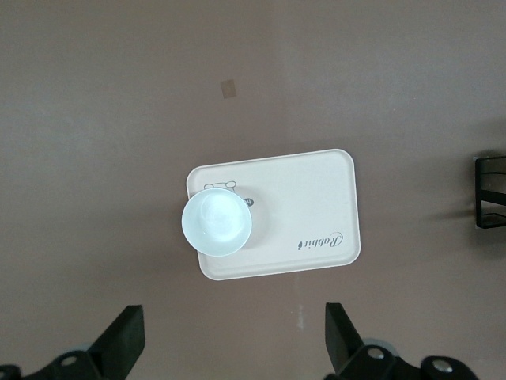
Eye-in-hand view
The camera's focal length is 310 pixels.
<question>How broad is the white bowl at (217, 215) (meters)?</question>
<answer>0.121m</answer>
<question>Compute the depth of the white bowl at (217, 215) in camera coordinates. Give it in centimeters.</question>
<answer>55.9cm</answer>
